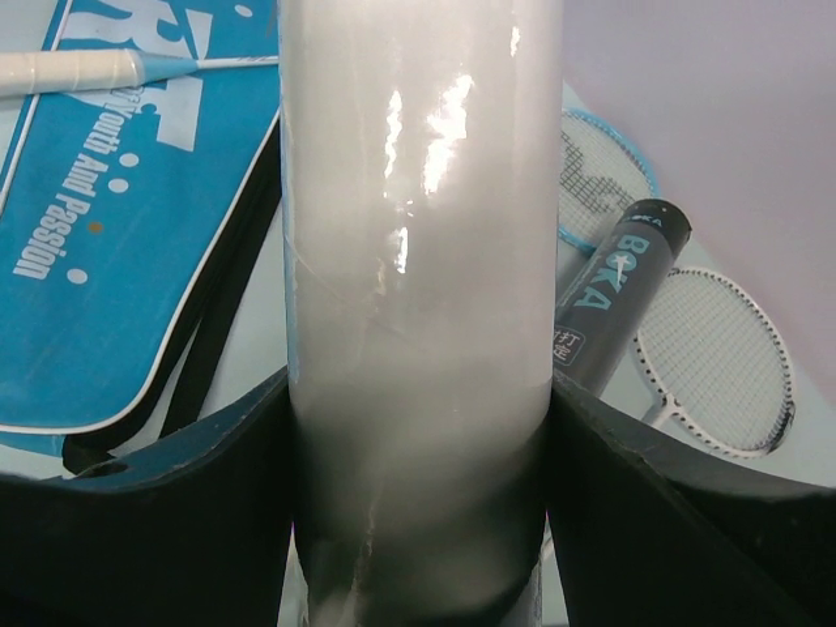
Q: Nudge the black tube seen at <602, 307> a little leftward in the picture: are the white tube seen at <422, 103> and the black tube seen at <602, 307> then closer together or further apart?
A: closer together
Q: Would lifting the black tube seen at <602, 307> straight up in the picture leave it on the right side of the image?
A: yes
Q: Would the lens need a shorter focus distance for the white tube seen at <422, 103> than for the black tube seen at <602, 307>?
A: yes
